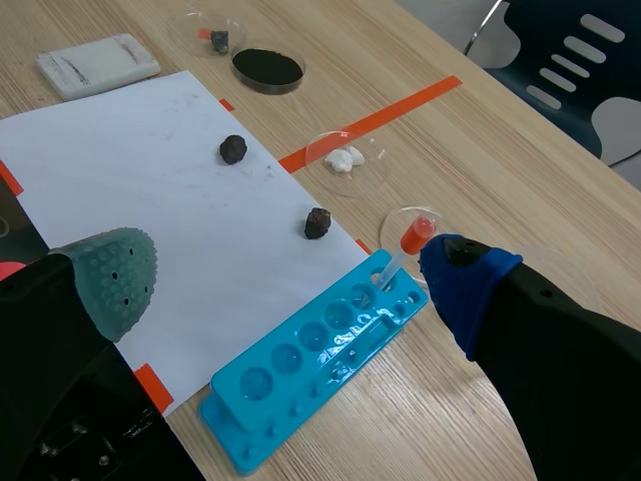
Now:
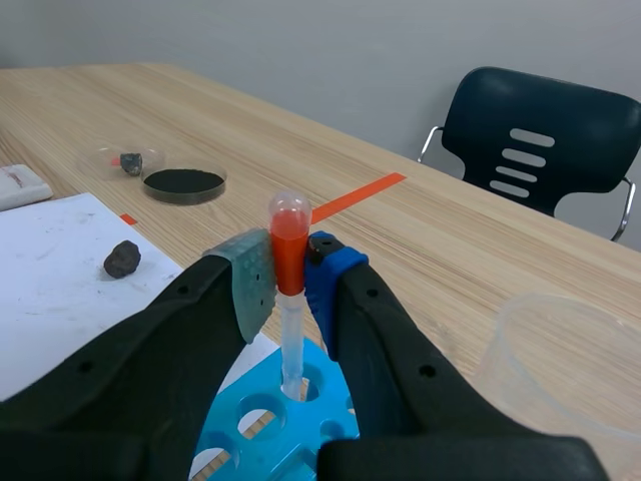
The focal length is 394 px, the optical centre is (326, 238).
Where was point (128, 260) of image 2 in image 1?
[238, 151]
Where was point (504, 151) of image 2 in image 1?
[566, 39]
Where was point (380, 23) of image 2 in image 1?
out of view
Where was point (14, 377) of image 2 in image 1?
[181, 235]
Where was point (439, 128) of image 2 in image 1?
[506, 1]
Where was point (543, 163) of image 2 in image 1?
[602, 60]
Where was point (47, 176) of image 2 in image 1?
[149, 47]
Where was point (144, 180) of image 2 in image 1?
[232, 61]
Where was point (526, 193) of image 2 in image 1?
[573, 88]
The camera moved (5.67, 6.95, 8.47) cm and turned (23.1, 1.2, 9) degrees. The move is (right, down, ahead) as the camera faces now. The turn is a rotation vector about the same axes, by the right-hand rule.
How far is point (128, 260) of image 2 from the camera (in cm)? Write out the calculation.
Same point in image 1: (238, 151)
Lens distortion: small
Corrected for the turn = (238, 151) rotated by (-23.1, -1.2, -9) degrees = (229, 327)
Parallax in x = 229 - 128 = 101 px
Pixels from centre = 229 - 326 = -97 px
Depth = (focal length * move right - pixels from centre * move ahead) / parallax = (394 * 5.67 - (-97) * 8.47) / 101 = (2233.98 - (-821.59)) / 101 = 3055.57 / 101 = 30.3 cm
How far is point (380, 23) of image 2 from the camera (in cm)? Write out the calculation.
Same point in image 1: out of view, so can't triangulate
Estimated depth ≈ 102.8 cm
